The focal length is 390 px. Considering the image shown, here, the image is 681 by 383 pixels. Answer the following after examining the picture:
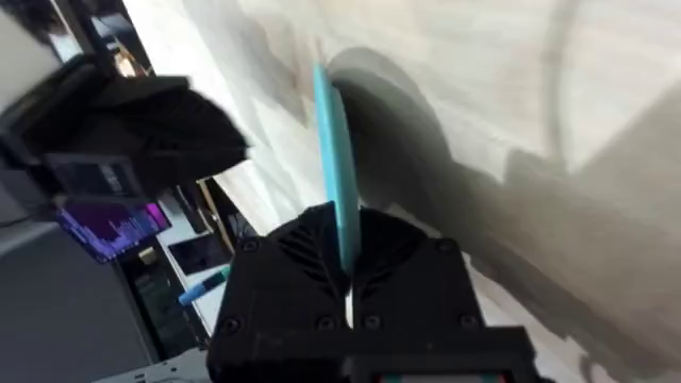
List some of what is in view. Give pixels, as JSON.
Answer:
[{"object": "plate", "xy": [332, 160]}]

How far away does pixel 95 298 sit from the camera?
2.451 m

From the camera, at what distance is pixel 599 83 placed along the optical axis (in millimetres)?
100

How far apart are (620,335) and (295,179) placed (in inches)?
10.22

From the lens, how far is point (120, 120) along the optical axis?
0.763 ft

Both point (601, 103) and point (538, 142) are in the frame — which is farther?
point (538, 142)

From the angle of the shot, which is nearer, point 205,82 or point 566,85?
point 566,85

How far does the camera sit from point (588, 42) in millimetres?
97

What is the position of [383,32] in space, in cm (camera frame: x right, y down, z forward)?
(1.6, -6.2, 15.8)

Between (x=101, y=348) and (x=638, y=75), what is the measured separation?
9.638 feet

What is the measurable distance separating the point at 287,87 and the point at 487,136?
16.0 cm

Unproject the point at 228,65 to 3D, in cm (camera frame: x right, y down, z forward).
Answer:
(-10.3, -10.7, 34.4)

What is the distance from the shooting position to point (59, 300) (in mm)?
2363

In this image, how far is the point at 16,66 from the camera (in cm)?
22.2

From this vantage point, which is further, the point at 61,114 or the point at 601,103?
the point at 61,114

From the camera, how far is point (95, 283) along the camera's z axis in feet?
8.137

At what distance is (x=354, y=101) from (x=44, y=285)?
9.527 feet

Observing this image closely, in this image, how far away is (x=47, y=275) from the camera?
2385 millimetres
